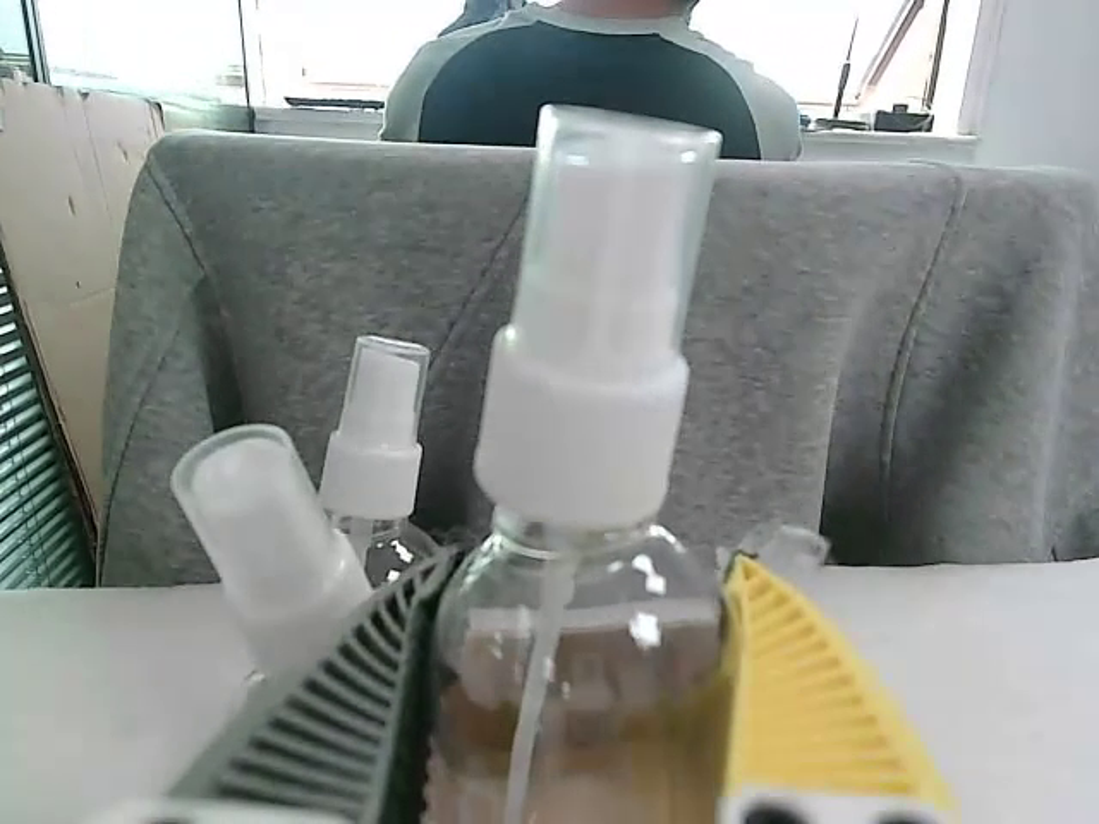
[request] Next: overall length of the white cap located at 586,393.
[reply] 0.044 m.
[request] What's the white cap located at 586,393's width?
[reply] 0.019 m.
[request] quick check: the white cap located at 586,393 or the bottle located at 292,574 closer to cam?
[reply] The white cap.
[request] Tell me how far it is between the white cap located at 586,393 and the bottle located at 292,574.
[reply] 0.073 m.
